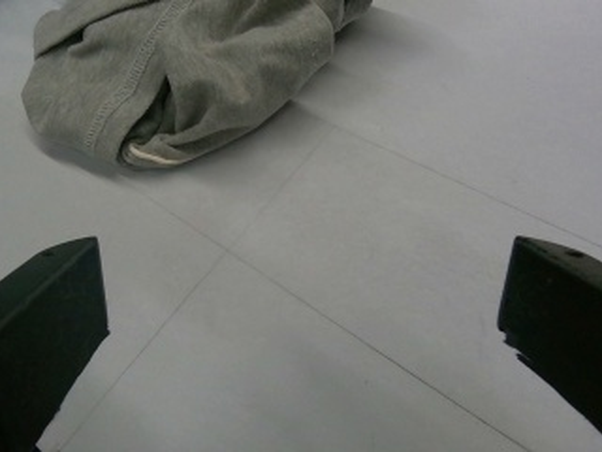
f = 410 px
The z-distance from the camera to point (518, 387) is 15.8 cm.
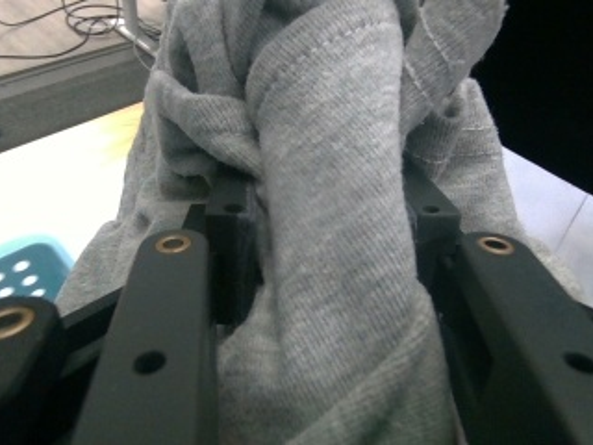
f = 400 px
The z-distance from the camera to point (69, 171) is 40.9 cm.
